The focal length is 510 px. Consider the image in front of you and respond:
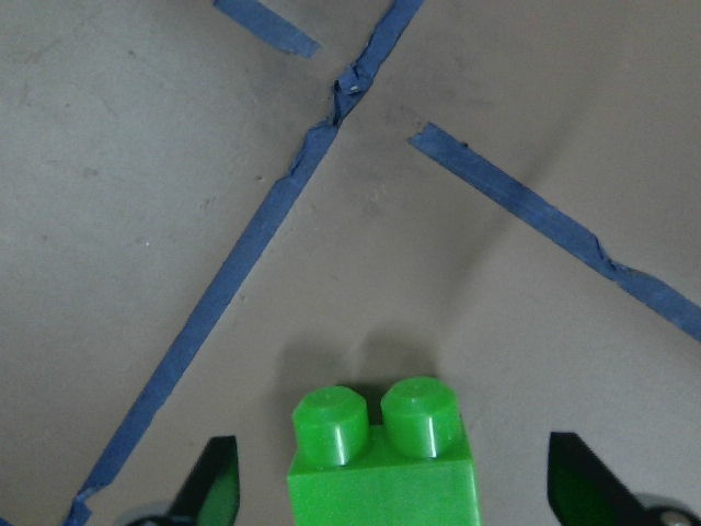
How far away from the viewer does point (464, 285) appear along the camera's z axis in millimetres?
179

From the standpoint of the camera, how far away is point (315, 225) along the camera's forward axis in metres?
0.182

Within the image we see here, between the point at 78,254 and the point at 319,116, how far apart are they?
0.106 metres

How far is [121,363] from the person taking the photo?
200 mm

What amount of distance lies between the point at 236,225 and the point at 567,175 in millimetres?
116

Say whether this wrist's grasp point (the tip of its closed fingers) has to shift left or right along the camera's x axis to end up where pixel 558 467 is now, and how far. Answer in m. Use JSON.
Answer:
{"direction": "right", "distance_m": 0.044}

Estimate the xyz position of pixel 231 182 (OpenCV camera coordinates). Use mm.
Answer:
(-43, -29, 183)

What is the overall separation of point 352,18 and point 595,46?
7.9 centimetres

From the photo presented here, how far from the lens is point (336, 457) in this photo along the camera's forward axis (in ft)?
0.530

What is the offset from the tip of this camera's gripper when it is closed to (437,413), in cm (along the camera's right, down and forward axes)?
(1.5, -1.1, -0.1)

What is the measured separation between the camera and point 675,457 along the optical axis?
0.180 meters

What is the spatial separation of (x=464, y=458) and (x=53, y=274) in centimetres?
16.6

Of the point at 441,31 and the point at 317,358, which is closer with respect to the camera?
the point at 441,31

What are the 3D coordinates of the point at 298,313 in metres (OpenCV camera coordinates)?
(-0.020, 0.019, 0.188)

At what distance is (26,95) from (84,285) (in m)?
0.073

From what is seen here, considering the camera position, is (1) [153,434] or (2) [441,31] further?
(1) [153,434]

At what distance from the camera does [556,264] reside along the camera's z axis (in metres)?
0.174

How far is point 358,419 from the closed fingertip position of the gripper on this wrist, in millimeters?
13

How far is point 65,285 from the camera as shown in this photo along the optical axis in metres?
0.197

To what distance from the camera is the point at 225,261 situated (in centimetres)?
18.8

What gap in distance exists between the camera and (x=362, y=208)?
179 mm

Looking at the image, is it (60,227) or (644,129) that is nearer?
(644,129)

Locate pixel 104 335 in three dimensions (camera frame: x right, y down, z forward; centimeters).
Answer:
(-9.7, 2.8, 19.9)

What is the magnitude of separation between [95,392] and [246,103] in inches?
5.06

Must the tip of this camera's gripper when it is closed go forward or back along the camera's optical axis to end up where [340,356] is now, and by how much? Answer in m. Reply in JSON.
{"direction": "forward", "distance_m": 0.029}
